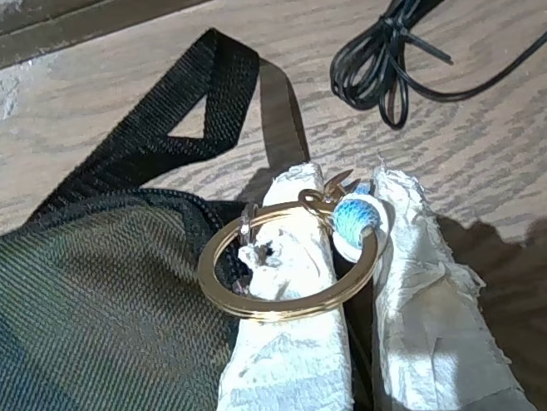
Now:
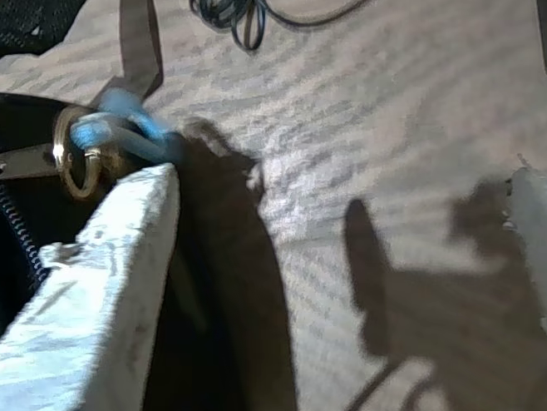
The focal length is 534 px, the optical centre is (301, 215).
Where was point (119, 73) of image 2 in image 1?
[263, 162]
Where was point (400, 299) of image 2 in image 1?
out of view
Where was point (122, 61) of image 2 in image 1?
[265, 148]
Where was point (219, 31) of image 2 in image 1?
[361, 110]
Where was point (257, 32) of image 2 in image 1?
[401, 107]
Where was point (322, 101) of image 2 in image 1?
[479, 172]
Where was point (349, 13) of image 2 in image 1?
[498, 79]
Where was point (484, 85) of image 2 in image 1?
out of view
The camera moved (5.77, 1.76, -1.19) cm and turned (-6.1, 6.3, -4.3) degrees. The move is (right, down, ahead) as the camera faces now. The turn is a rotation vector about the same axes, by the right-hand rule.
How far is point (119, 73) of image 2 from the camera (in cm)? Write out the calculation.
In image 1: (263, 162)
Lens distortion: small
Corrected for the turn = (263, 162) rotated by (6.1, -6.3, 4.3) degrees = (209, 98)
Parallax in x = 209 - 119 = 90 px
Pixels from centre = 209 - 301 = -92 px
Depth = (focal length * move right - pixels from centre * move ahead) / parallax = (534 * 5.77 - (-92) * (-1.19)) / 90 = (3081.18 - 109.48) / 90 = 2971.7 / 90 = 33.0 cm
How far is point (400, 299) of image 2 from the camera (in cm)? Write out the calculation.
In image 1: out of view, so can't triangulate
Depth ~ 31.0 cm
